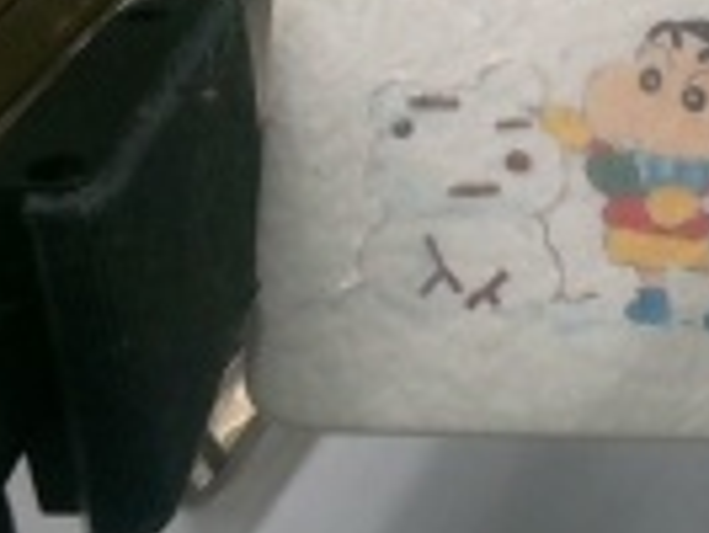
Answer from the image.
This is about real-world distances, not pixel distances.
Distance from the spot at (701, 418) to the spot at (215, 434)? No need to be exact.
About 89 mm
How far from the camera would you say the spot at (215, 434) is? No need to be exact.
About 162 mm
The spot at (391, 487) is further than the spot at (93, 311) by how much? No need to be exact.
About 89 mm
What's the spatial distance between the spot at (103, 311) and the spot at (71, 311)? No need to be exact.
About 2 mm
